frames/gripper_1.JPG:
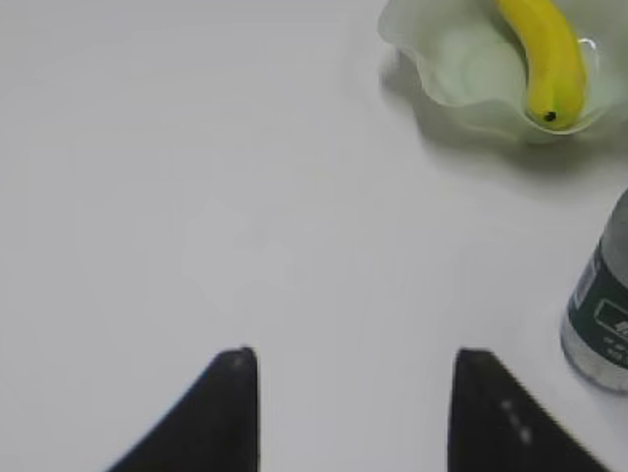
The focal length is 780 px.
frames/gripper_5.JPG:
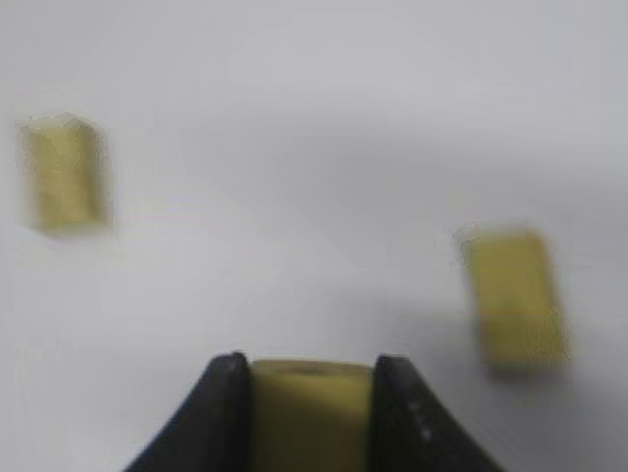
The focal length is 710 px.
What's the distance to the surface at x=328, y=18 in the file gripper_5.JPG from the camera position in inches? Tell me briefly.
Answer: 10.1 inches.
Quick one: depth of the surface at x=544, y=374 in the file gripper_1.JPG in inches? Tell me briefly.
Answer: 15.8 inches from the camera.
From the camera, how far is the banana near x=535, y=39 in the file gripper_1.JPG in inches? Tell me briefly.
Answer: Roughly 20.9 inches.
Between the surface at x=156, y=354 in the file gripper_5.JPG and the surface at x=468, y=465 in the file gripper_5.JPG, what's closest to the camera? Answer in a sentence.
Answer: The surface at x=468, y=465 in the file gripper_5.JPG is closest.
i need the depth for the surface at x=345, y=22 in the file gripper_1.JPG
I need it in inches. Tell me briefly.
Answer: Roughly 23.3 inches.
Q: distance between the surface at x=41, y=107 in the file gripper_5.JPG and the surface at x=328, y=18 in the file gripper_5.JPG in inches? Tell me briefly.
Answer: About 4.6 inches apart.
